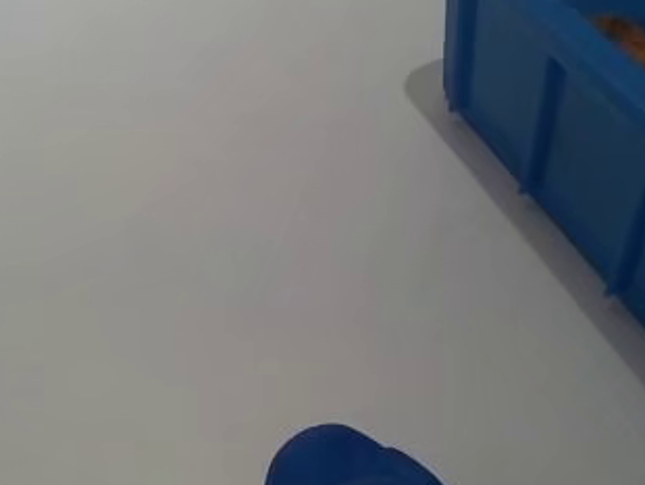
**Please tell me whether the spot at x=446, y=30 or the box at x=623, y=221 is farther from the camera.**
spot at x=446, y=30

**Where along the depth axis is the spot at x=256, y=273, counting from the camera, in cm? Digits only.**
24.6

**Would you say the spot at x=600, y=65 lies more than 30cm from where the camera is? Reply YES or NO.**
NO

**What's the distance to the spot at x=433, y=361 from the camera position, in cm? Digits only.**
22.5

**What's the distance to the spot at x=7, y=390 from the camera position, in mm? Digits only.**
219

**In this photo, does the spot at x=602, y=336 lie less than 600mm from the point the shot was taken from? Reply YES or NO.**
YES

